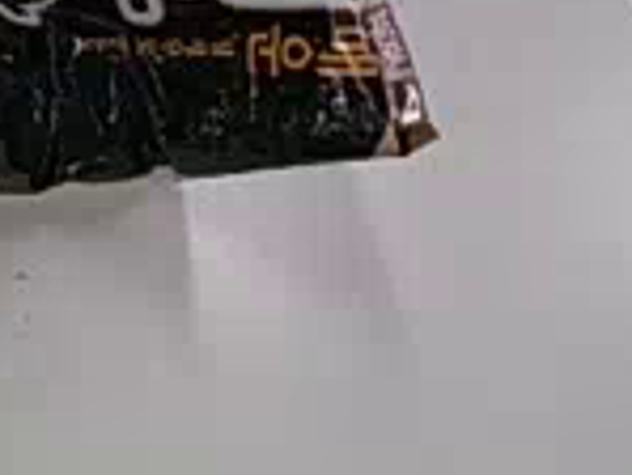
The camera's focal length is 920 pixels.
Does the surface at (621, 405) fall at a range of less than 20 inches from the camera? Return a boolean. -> True
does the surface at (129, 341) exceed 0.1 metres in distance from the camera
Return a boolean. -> True
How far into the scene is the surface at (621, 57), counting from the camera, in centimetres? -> 49.3 centimetres
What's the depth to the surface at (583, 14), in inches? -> 19.3 inches
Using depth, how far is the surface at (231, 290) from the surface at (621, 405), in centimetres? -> 16.6 centimetres
